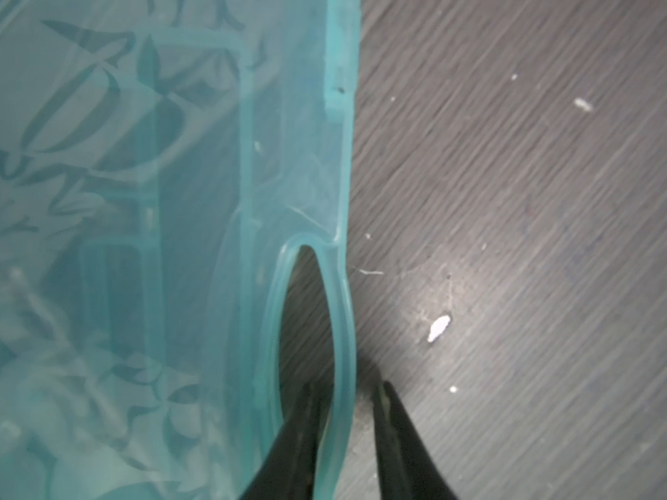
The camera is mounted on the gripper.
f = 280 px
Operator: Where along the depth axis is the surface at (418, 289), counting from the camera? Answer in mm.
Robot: It's about 92 mm away.
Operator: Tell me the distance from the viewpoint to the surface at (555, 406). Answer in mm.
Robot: About 100 mm.
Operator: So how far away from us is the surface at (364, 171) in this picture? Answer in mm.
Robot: Its depth is about 85 mm.
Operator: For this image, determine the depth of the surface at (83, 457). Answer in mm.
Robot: It's 96 mm away.
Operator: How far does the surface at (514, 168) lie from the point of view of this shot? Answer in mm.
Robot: Looks like 87 mm.
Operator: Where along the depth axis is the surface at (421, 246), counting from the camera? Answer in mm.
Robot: Close to 90 mm.
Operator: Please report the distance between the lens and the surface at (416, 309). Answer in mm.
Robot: It's about 93 mm away.
